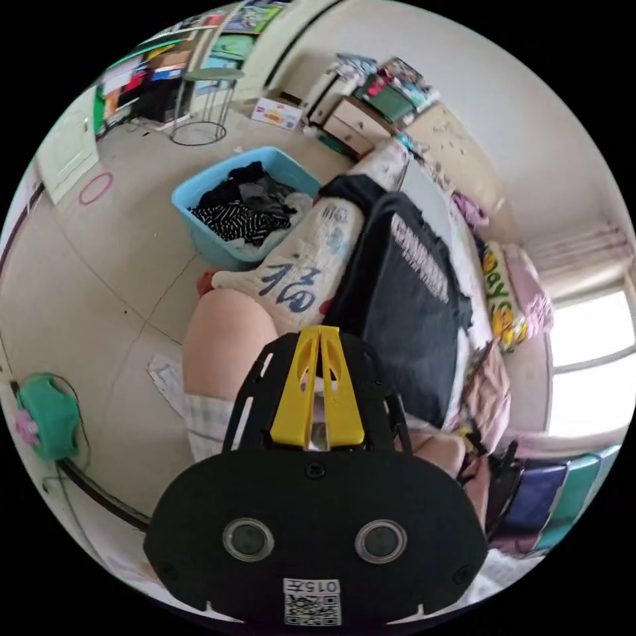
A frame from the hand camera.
Using depth, how far is point (x=261, y=466) from point (x=208, y=232), in m? -> ~0.588m.
Depth-wise, which is further back, point (x=458, y=407) or point (x=208, y=232)? -> Point (x=458, y=407).
If you measured from the camera, would point (x=314, y=276) or point (x=424, y=393) be closer? -> Point (x=314, y=276).
